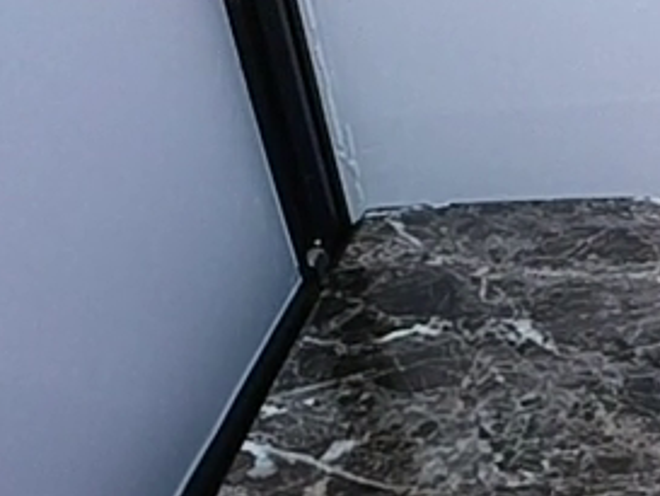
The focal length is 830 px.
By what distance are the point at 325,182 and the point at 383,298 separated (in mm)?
123

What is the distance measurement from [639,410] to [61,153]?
0.766ft

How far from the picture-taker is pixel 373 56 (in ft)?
1.489

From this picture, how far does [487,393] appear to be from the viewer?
0.998ft

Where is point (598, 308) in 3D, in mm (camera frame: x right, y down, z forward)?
(111, 24, 333)

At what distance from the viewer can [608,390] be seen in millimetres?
288

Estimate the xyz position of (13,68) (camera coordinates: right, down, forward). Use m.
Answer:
(-0.114, -0.066, 0.282)

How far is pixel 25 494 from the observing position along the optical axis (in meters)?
0.268

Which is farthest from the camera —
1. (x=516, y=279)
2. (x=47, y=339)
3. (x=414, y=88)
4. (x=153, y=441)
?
(x=414, y=88)

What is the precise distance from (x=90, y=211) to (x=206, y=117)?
0.109 metres

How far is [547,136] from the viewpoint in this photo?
442 millimetres

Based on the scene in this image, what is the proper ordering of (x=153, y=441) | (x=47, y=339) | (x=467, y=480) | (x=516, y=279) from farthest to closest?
(x=516, y=279), (x=153, y=441), (x=47, y=339), (x=467, y=480)

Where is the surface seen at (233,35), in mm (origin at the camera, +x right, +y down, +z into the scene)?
(-54, -115, 442)

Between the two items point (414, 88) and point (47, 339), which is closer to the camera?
point (47, 339)

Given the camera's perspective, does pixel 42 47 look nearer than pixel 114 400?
Yes

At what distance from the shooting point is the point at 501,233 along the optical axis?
40.7 cm

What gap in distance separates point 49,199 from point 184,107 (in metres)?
0.113

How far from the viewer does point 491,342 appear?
13.06 inches

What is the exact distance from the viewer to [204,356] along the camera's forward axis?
0.389 metres

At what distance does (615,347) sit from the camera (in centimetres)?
30.8

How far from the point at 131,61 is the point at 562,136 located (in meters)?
0.229

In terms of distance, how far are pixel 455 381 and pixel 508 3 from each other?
0.681 ft
